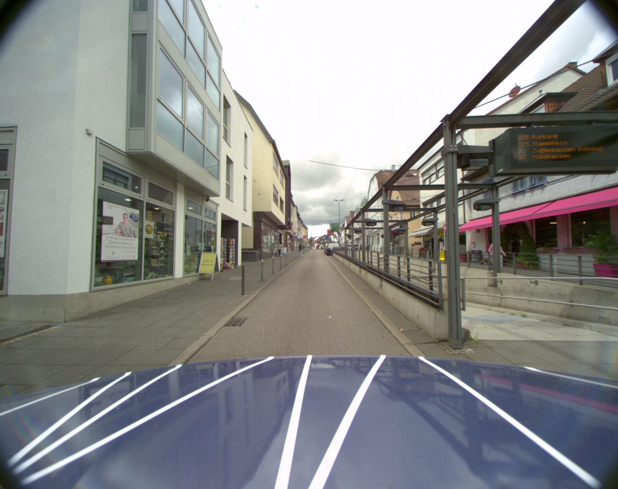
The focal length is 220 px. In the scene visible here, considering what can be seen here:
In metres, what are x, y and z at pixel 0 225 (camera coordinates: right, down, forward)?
(-6.04, -0.41, 4.23)

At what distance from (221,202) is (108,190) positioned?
6232 mm

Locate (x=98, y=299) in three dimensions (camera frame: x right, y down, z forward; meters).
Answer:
(-4.71, 1.16, 4.82)

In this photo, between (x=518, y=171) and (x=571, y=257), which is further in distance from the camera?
(x=571, y=257)

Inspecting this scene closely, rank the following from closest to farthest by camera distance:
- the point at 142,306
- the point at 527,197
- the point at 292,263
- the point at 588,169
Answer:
the point at 588,169 < the point at 142,306 < the point at 527,197 < the point at 292,263

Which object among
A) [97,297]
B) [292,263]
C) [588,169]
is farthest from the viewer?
[292,263]

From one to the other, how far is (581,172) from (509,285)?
3419 millimetres

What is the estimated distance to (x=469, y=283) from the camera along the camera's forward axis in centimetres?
671

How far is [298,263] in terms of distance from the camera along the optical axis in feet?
59.6

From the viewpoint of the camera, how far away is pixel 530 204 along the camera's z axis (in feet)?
39.3

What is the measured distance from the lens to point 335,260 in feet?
60.6

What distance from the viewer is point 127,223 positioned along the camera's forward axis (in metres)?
5.62

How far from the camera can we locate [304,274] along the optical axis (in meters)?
12.0

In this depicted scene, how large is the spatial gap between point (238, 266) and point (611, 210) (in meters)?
17.6

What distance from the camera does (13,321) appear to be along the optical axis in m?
4.14

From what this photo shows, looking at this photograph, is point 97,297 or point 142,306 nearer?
point 97,297

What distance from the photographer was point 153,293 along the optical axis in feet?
21.4

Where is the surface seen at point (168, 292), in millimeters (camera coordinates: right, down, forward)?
(-4665, 1493, 7130)

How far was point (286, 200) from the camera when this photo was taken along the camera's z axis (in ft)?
93.4

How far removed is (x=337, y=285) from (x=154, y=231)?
6160mm

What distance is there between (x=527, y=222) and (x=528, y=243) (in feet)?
4.19

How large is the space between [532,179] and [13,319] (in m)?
9.13

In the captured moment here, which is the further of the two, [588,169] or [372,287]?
[372,287]
